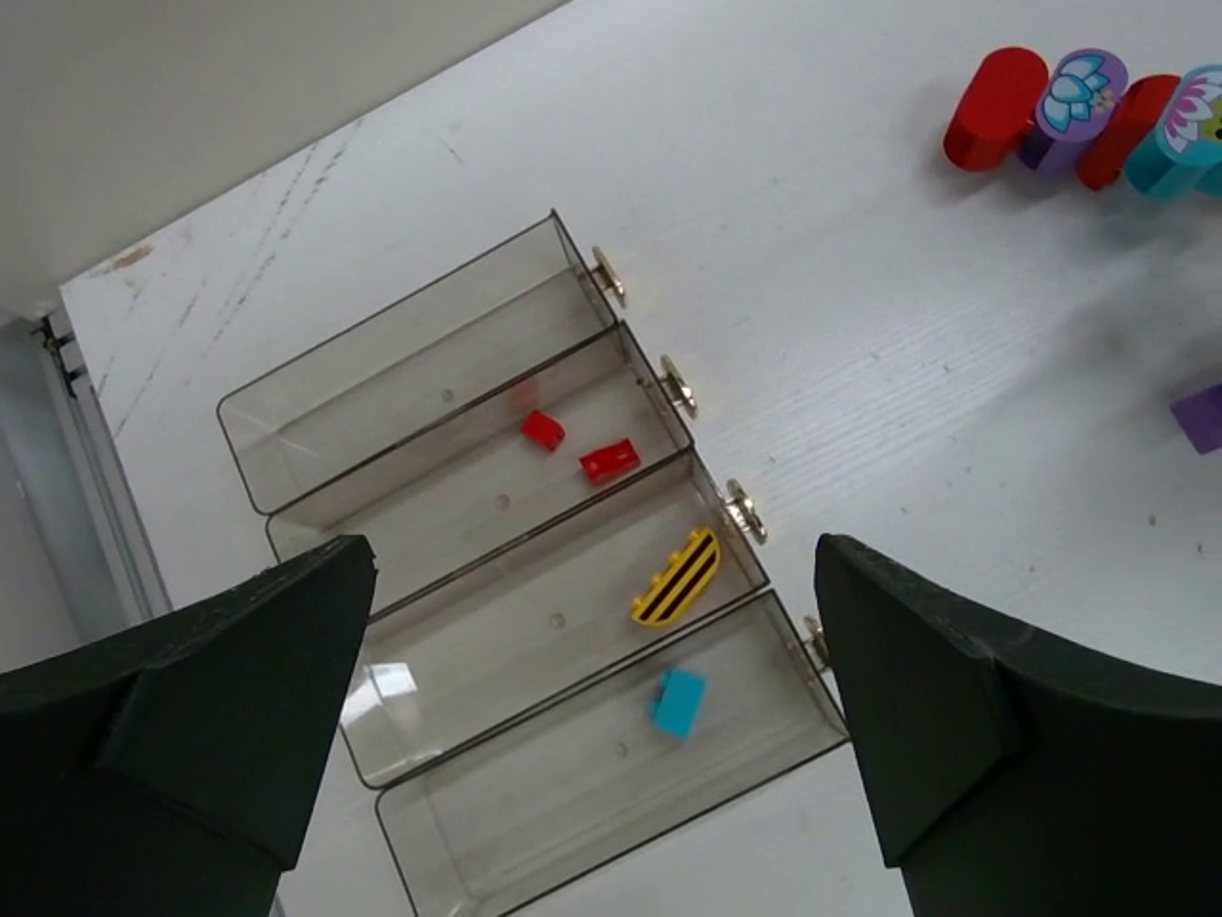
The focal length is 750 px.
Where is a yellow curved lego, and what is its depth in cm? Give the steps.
Location: (676, 587)
Edges: (645, 623), (717, 537)
Size in the image = sqrt((717 - 645)^2 + (623 - 537)^2) = 112 px
Actual size ≈ 6.0 cm
Distance from the camera = focal length * actual size / size in the image = 750 * 6.0 / 112 = 40.2 cm
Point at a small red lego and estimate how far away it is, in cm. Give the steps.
Location: (613, 459)
Edges: (585, 473), (635, 450)
Size in the image = sqrt((635 - 585)^2 + (473 - 450)^2) = 55 px
Actual size ≈ 3.2 cm
Distance from the camera = focal length * actual size / size in the image = 750 * 3.2 / 55 = 43.6 cm
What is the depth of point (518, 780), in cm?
41.7
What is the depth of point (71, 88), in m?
0.419
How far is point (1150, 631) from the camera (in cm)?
39.4
